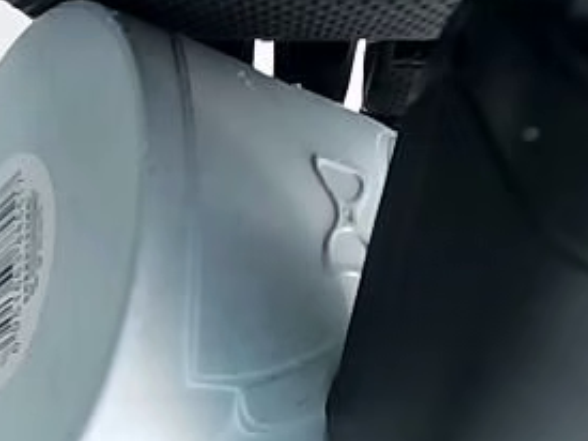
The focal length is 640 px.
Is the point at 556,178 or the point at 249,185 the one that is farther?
the point at 249,185

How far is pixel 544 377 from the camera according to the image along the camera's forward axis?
0.055 meters

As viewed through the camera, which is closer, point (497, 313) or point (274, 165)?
point (497, 313)

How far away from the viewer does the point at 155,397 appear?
0.066 meters

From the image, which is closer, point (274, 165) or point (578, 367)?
point (578, 367)

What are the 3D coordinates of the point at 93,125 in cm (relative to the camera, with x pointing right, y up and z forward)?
(-2.4, 1.2, 7.5)

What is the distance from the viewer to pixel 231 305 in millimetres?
70

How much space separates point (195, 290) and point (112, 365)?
1.1cm

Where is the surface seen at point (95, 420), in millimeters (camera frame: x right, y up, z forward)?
(-20, -20, 64)

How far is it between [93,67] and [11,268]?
1.11 inches

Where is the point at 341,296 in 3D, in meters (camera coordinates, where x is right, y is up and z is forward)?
(0.006, -0.009, 0.078)

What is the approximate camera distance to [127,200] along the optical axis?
2.64 inches

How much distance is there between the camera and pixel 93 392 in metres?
0.064

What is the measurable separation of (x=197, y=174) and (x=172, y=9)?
0.027 metres

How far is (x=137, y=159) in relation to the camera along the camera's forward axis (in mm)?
68

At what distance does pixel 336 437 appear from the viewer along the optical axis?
0.071 m

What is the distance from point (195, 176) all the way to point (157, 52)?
1.7cm

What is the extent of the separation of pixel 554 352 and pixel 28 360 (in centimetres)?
5.7

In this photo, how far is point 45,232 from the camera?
77 millimetres

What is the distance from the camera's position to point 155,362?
0.215 feet

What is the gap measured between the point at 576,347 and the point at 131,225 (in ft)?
0.143
